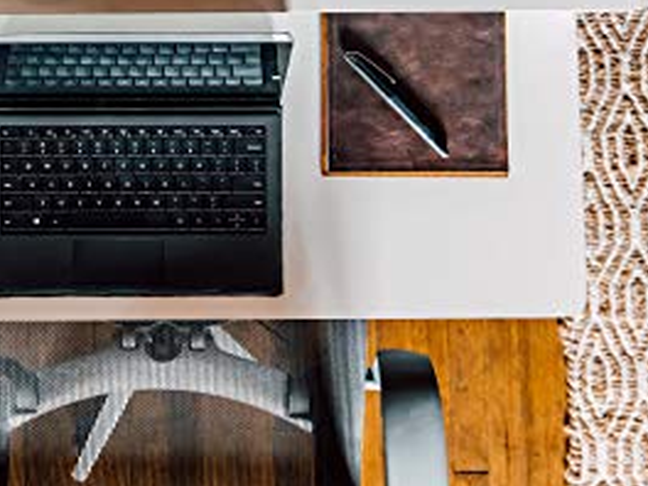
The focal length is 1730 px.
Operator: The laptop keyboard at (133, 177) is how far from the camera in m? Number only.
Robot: 1.74
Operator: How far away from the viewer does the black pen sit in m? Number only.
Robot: 1.75
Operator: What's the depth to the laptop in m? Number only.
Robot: 1.73
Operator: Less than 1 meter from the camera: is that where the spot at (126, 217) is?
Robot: no
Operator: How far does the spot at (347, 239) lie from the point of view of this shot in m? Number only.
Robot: 1.76
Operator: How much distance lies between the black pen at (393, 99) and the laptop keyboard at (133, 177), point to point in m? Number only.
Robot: 0.27
